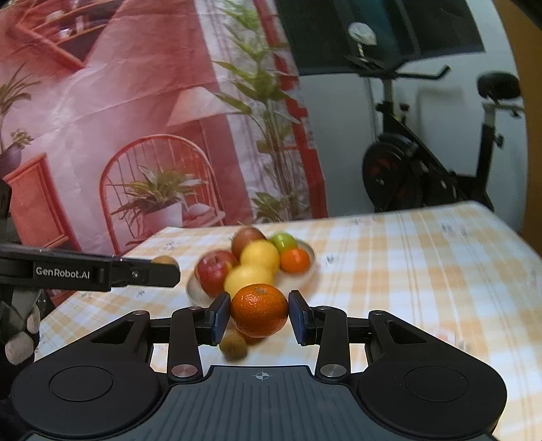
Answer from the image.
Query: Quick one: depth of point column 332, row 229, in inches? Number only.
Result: 18.7
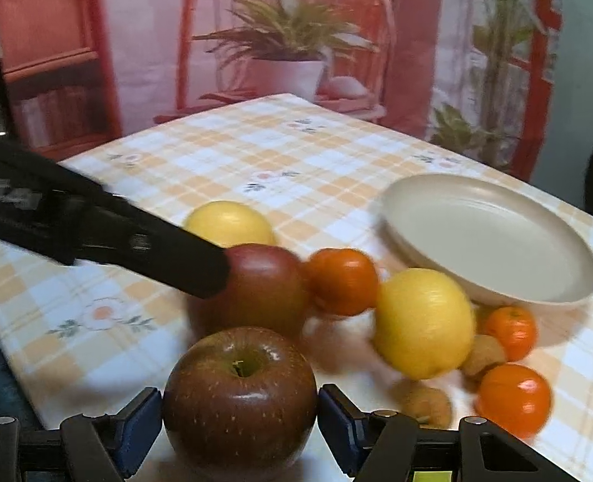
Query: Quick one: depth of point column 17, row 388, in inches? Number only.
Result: 8.3
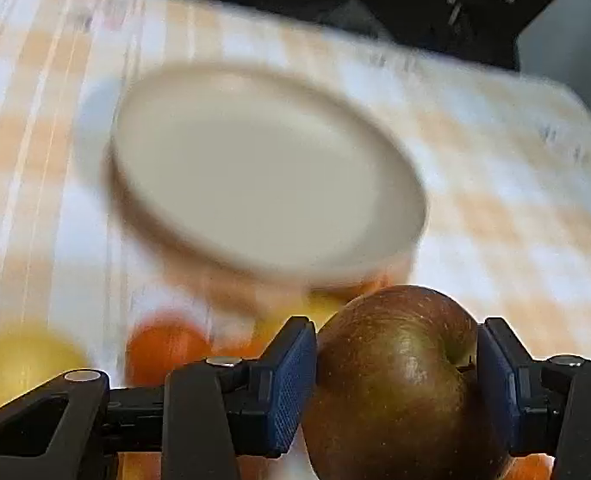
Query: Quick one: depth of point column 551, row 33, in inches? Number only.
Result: 56.1
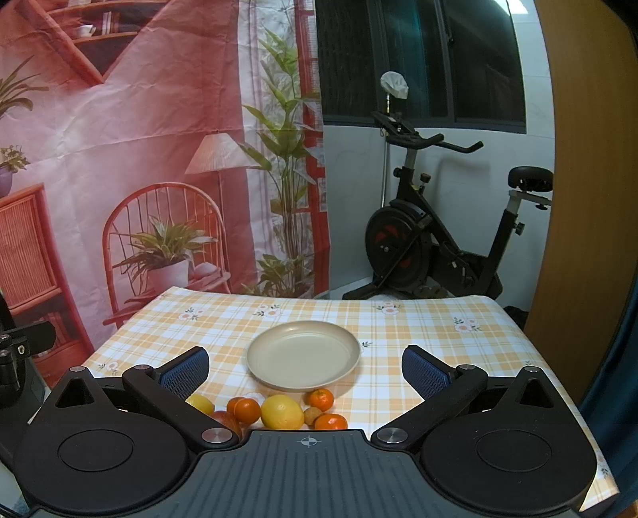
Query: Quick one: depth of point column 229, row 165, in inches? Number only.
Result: 35.5
